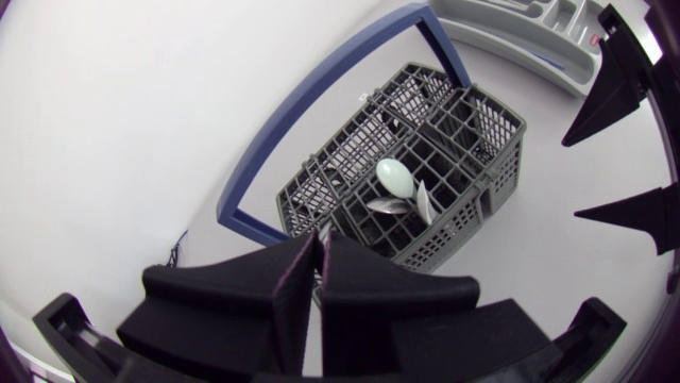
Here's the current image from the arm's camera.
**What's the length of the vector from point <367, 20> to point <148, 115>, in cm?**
66 centimeters

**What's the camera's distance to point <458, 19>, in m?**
0.36 meters

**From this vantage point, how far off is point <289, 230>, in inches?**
9 inches

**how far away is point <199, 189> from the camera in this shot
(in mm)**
702 millimeters

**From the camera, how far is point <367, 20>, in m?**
0.59 meters

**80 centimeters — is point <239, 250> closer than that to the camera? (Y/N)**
Y

